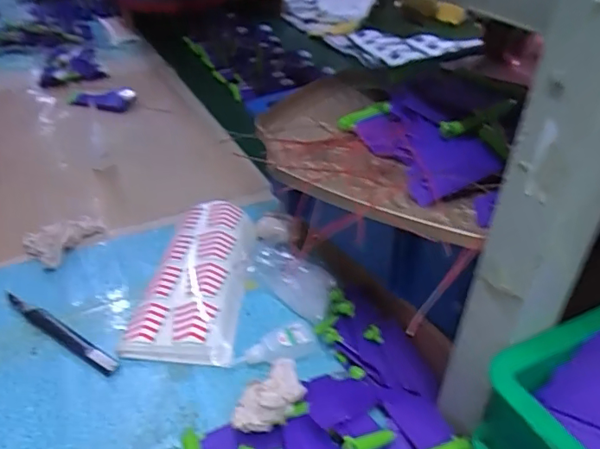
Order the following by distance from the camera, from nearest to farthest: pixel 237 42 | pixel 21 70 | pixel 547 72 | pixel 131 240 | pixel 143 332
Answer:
pixel 547 72 < pixel 143 332 < pixel 131 240 < pixel 21 70 < pixel 237 42

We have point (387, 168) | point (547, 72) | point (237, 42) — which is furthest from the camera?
point (237, 42)

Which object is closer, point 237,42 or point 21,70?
point 21,70

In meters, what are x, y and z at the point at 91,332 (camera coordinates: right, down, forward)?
(-0.199, 0.103, 0.497)

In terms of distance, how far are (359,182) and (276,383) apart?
0.568 feet

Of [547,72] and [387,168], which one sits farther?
[387,168]

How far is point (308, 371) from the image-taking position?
0.466 m

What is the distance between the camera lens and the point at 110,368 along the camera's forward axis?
468mm

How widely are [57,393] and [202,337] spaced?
129 millimetres

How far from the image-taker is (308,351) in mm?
478

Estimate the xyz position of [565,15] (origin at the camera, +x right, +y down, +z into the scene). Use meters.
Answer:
(0.124, -0.098, 0.243)

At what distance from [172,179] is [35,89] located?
0.301 metres

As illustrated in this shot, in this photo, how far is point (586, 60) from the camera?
242 mm

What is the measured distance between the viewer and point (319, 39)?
3.957 ft

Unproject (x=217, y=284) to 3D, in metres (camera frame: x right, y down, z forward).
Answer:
(-0.084, 0.061, 0.531)

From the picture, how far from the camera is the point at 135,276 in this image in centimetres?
56.5

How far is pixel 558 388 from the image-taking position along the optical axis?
12.92 inches

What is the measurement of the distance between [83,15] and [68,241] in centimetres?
83.6

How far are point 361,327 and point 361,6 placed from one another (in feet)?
4.686

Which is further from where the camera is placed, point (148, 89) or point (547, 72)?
point (148, 89)

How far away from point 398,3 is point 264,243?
1033mm

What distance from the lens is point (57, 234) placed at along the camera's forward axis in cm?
58.9

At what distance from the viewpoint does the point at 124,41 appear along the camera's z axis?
1088 millimetres
